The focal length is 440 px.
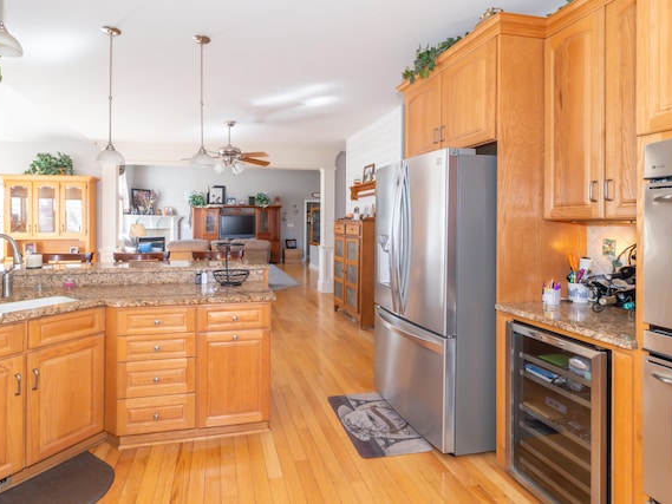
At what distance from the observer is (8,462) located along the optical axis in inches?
80.5

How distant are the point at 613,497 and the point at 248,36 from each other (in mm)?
3488

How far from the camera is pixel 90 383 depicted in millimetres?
2428

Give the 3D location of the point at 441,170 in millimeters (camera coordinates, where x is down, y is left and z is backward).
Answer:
(-455, -585, -2475)

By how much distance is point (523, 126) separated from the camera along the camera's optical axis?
2450 mm

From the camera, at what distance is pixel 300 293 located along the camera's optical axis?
8165 millimetres

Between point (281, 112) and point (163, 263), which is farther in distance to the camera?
point (281, 112)

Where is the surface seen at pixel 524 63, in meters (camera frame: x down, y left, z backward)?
(-1.03, -1.03, -2.43)

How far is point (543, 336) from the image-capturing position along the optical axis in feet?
6.75

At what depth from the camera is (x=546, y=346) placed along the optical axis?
2.13 m

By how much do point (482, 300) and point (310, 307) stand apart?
4.51 metres

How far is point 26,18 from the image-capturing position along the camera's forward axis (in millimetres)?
2987

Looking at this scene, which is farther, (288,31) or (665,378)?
(288,31)

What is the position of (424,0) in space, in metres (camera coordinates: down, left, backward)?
(-1.58, -0.55, -2.78)

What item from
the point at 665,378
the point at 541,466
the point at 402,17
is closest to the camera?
the point at 665,378

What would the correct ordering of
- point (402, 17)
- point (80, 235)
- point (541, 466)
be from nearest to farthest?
point (541, 466) → point (402, 17) → point (80, 235)

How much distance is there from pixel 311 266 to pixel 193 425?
10258mm

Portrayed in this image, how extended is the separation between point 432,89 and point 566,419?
7.16 ft

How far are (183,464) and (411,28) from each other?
3177 millimetres

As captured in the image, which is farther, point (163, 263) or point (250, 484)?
point (163, 263)

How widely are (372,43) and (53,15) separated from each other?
7.43 ft

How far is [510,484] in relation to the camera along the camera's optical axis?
2250 mm

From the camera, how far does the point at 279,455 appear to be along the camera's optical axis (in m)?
2.49
